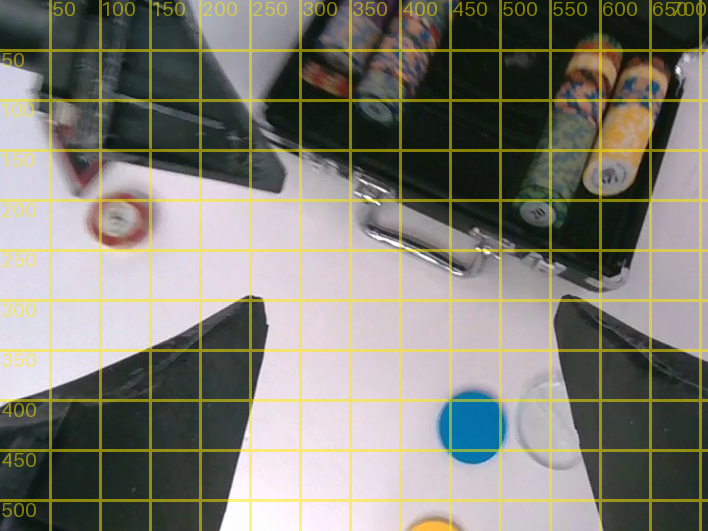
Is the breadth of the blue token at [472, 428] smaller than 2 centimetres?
No.
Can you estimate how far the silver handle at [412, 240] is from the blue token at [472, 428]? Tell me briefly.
Looks like 14.6 centimetres.
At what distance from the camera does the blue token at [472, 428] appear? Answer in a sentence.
Its depth is about 37.1 centimetres.
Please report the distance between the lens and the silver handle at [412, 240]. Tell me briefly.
40.0 centimetres.
